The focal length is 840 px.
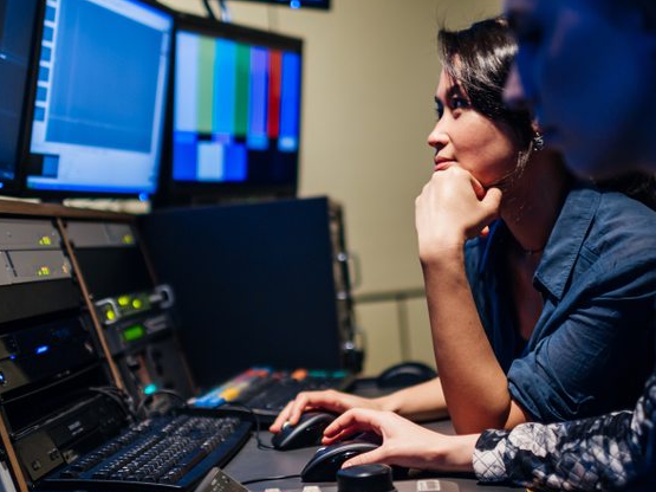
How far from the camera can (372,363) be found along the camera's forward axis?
312 centimetres

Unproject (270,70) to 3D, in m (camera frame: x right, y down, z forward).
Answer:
(-0.16, -0.49, 2.32)

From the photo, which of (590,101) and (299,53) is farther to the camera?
(299,53)

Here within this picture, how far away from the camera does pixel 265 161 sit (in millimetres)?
2362

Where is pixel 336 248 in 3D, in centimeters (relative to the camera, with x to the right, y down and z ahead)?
(2, 1, 198)

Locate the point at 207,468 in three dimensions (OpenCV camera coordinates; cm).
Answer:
(-16, 30, 110)

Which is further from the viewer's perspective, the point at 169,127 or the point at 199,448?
the point at 169,127

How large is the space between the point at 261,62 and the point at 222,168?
1.06ft

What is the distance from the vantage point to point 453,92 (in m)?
1.47

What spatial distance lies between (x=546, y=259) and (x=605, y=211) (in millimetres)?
118

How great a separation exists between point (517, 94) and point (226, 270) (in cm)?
119

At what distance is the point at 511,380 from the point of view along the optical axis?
50.4 inches

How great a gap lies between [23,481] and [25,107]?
69cm

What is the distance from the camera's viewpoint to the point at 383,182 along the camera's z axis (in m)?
3.10

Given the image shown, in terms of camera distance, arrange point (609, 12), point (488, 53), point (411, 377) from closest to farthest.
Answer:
point (609, 12) → point (488, 53) → point (411, 377)

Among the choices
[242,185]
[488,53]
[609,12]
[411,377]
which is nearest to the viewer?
[609,12]

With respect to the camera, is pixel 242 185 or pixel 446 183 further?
pixel 242 185

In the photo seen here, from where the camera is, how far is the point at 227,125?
2.21 metres

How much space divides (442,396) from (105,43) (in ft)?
3.20

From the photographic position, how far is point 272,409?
1.44 meters

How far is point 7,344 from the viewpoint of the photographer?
1.16 meters

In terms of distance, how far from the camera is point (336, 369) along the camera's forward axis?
1926mm

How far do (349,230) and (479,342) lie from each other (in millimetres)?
1804
